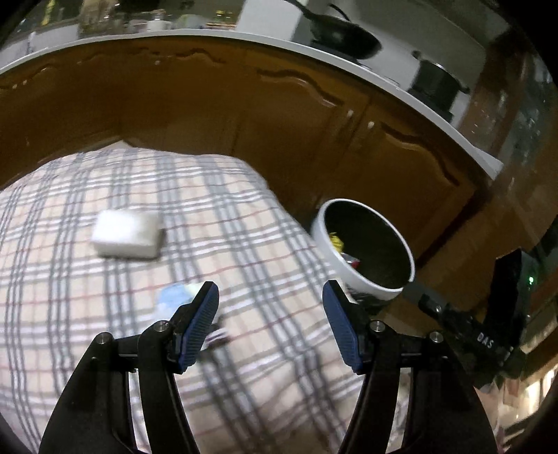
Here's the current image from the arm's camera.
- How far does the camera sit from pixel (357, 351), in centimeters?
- 6.5 cm
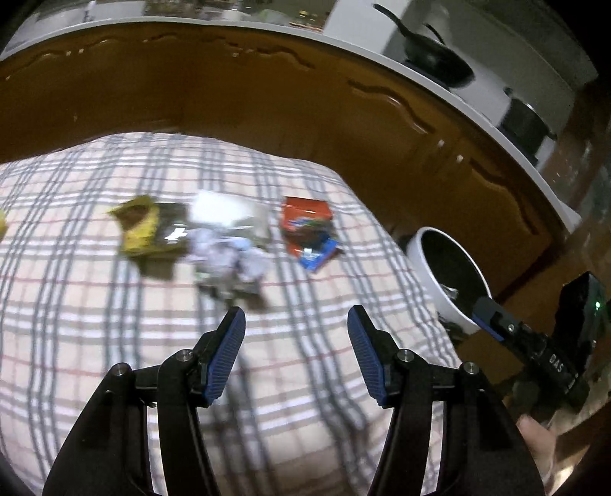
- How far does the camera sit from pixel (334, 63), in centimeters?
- 58.7 cm
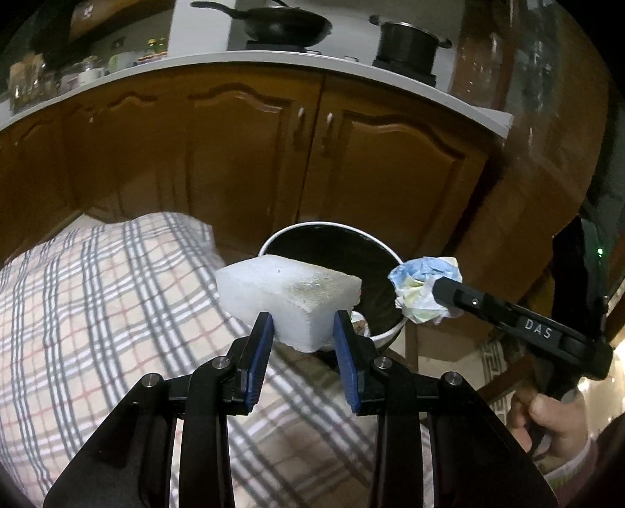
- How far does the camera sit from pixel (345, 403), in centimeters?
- 18.5 cm
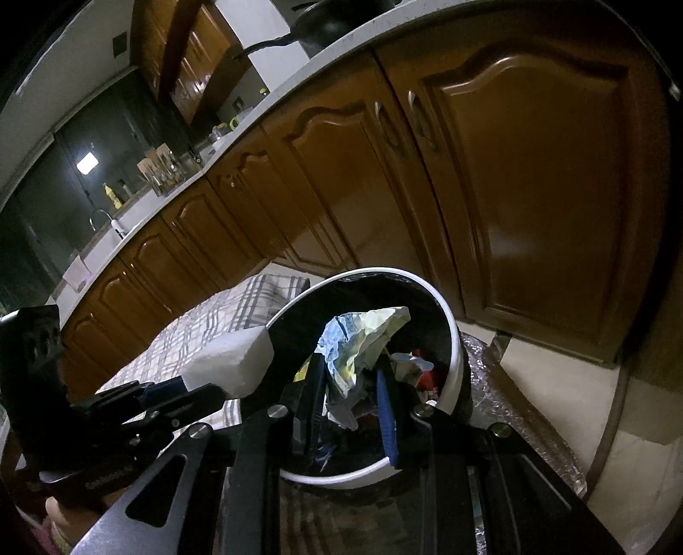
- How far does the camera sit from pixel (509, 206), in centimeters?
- 37.5 cm
